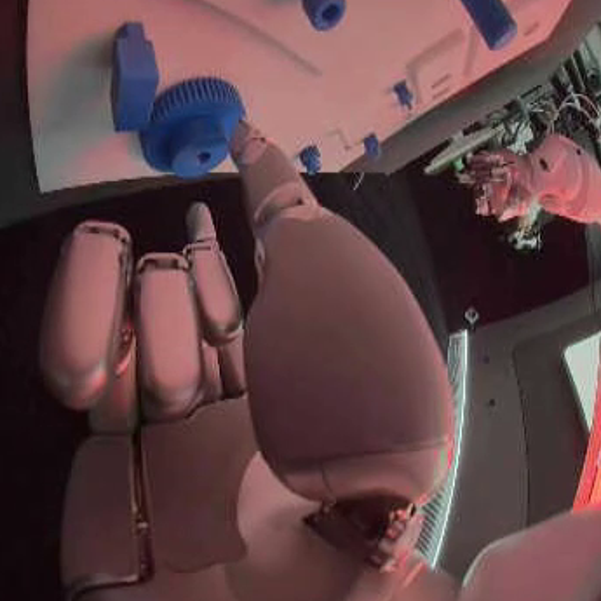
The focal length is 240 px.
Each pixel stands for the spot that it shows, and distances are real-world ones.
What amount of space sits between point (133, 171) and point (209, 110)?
0.216ft

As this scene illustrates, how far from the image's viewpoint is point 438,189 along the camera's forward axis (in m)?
2.194

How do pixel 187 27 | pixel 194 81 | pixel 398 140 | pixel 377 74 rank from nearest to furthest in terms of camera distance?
pixel 187 27 → pixel 194 81 → pixel 377 74 → pixel 398 140

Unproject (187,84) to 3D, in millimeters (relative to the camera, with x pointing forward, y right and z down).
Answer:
(78, -49, -78)

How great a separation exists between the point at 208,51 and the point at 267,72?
1.49 inches

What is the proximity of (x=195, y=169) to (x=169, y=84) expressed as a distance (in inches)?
1.75

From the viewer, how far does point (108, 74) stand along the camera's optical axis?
49mm

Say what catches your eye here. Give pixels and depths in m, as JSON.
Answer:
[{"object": "blue gear", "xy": [192, 126], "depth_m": 0.091}]

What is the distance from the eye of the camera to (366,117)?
0.681ft

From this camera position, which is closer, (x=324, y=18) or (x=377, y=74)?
(x=324, y=18)

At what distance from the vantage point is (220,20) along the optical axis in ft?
0.184

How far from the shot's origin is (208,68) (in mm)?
77

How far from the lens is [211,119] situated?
0.316 feet

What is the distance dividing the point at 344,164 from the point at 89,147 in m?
0.333

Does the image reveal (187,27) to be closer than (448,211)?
Yes

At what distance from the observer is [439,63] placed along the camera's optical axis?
137 millimetres

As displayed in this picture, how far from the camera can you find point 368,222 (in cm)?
124.4

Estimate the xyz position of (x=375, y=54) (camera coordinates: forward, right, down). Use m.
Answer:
(0.113, 0.054, -0.121)
